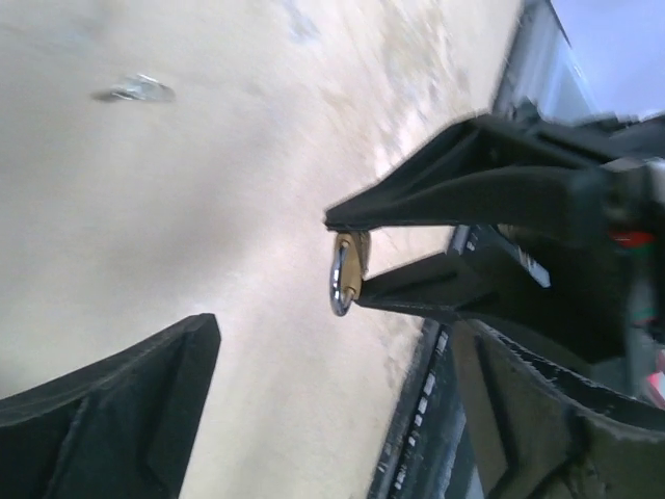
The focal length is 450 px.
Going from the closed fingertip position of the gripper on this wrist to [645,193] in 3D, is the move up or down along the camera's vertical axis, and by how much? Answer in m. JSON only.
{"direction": "up", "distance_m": 0.041}

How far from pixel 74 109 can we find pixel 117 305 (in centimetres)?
11.3

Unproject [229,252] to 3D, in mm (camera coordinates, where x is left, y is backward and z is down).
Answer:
(71, -314, 2)

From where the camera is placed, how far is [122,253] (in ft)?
0.886

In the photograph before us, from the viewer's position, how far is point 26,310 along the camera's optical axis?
0.239m

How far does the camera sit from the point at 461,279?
199 mm

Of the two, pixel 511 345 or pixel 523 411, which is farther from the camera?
pixel 511 345

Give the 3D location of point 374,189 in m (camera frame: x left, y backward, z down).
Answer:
(-0.019, -0.204, -0.027)

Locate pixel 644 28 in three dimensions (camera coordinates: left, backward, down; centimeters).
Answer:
(-46.2, -63.3, -32.7)

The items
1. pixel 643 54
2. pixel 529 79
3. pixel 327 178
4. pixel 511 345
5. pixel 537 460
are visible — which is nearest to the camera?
pixel 537 460

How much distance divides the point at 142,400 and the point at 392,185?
13.6 cm

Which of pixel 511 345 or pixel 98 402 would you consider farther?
pixel 511 345

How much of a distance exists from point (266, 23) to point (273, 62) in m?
0.029

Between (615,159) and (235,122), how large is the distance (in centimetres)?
25.5

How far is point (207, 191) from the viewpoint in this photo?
1.002 ft

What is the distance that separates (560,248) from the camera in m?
0.154

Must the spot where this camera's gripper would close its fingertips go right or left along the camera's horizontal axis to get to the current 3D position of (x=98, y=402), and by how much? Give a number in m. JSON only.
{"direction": "left", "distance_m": 0.043}

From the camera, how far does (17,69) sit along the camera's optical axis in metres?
0.242

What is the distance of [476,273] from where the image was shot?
0.200 meters

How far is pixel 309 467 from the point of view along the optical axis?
349mm

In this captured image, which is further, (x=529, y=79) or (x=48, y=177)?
(x=529, y=79)

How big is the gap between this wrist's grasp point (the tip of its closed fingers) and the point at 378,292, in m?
0.067

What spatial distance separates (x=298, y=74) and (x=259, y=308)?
186 mm

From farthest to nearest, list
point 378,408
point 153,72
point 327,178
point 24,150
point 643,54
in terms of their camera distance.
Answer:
point 643,54, point 378,408, point 327,178, point 153,72, point 24,150

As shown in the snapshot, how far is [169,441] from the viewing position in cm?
11.2

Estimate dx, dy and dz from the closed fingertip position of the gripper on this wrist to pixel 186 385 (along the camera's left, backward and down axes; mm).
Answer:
(40, 26, 11)

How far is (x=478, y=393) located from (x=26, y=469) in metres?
0.099
